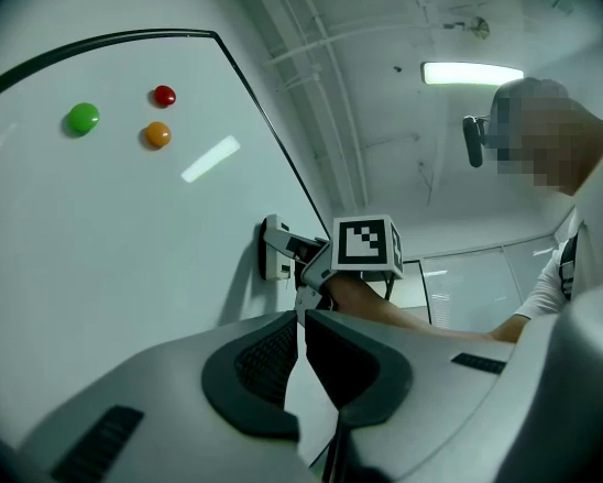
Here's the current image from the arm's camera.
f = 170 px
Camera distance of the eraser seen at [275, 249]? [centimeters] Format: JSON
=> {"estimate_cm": 24.2}
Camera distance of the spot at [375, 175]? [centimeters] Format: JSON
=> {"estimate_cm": 237.6}
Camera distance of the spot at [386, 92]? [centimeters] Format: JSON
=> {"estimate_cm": 137.3}
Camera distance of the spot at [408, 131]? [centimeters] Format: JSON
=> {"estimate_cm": 170.4}
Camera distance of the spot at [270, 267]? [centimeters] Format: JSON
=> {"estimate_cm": 26.8}
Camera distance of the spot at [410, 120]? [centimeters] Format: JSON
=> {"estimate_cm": 157.7}
